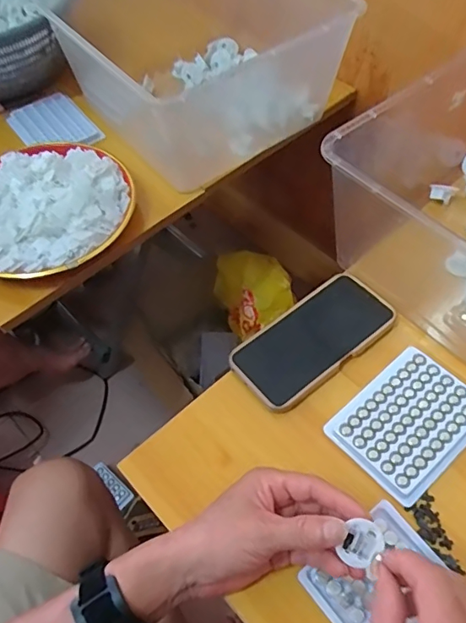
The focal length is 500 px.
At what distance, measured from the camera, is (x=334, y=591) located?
1.202 feet

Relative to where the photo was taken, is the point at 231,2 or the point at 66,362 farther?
the point at 66,362

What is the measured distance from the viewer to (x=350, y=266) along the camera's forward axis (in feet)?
1.795

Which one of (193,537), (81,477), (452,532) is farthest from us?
(81,477)

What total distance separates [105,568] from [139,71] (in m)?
0.681

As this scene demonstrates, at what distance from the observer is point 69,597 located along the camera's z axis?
13.16 inches

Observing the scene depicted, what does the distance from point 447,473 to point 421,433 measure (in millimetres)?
39

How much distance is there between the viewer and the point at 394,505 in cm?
40.0

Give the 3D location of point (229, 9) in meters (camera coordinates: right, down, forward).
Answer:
(-0.006, -0.404, 0.704)

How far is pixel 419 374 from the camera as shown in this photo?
0.460 meters

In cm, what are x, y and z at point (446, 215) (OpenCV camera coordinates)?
(24.5, -10.9, 58.5)

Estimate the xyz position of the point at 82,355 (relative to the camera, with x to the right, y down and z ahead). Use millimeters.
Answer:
(-289, 86, 940)

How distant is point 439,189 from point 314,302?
206mm

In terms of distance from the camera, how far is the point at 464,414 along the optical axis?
1.432 ft

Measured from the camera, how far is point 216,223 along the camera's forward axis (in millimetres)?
1180

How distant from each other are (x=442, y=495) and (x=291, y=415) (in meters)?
0.143

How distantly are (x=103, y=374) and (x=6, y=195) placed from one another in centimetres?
51.2

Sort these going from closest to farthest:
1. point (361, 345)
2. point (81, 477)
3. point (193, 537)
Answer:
point (193, 537) < point (361, 345) < point (81, 477)

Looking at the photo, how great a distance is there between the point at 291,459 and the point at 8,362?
2.186 feet

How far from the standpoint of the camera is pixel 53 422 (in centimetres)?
91.4

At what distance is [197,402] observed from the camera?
18.02 inches

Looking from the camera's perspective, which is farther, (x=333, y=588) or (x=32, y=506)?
(x=32, y=506)

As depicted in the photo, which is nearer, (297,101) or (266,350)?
(266,350)
